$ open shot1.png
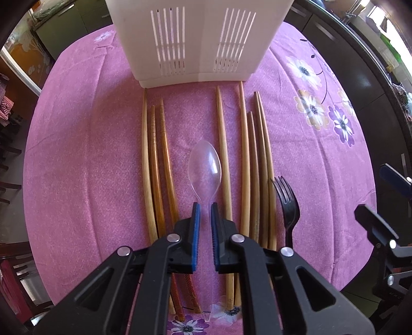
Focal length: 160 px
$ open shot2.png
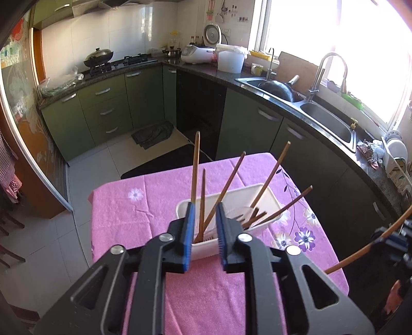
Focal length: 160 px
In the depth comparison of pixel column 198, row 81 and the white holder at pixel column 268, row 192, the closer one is the white holder at pixel column 268, row 192.
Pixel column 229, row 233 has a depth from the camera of 0.082 metres.
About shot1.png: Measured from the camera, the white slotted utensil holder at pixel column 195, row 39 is 0.096 metres away.
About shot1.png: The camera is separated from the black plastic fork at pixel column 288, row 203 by 0.130 metres.
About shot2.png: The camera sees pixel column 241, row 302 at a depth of 0.225 metres.
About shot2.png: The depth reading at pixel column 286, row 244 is 0.313 metres.
